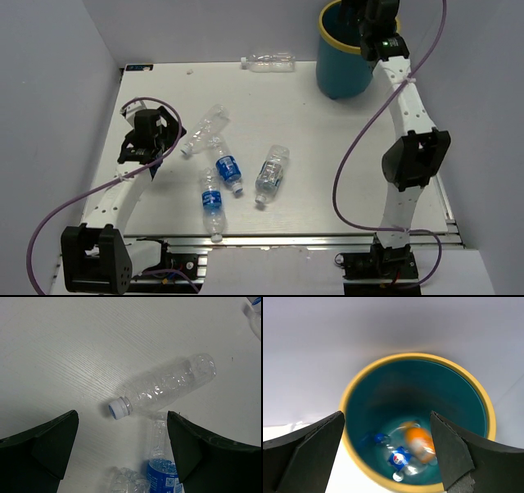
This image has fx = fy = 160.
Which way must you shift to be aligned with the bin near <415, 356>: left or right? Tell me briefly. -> The bin near <415, 356>? right.
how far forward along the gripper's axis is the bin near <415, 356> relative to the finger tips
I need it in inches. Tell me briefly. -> 6.7 inches along the approach axis.
